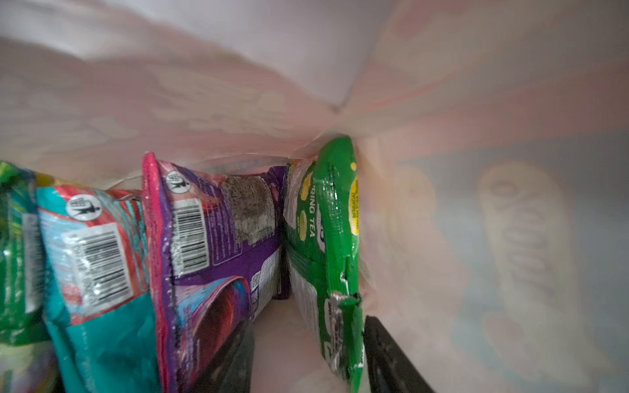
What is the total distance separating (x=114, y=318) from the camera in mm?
97

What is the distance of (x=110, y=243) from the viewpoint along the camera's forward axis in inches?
3.85

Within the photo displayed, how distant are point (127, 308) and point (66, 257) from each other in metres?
0.03

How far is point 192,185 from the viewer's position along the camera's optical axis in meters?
0.11

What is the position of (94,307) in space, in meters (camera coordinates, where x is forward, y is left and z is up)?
(0.092, 0.091, -0.040)

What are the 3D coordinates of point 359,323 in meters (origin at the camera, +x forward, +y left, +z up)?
(0.096, -0.021, -0.048)

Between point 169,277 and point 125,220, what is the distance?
0.03 m

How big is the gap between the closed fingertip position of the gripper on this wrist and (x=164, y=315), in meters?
0.07

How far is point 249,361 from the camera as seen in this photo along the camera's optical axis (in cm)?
8.7

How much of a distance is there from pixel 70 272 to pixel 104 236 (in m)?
0.02

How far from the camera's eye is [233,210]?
0.13m

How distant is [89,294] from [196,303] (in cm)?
4.1

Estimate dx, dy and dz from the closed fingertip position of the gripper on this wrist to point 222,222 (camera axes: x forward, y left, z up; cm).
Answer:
(2.5, 4.8, 4.1)

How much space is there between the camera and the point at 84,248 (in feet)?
0.30

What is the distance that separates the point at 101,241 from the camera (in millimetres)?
95

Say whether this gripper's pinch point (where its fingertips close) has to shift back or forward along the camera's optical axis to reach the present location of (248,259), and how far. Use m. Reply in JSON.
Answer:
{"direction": "forward", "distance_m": 0.037}

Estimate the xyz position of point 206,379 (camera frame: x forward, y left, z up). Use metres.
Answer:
(0.063, 0.030, -0.047)

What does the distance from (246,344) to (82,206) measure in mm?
84

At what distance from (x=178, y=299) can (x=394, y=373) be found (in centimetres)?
9.3

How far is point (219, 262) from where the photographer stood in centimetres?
11.5

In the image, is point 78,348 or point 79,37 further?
point 78,348

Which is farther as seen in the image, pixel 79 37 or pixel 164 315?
pixel 164 315

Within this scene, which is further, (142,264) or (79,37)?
(142,264)

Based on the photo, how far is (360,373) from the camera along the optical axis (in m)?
0.09
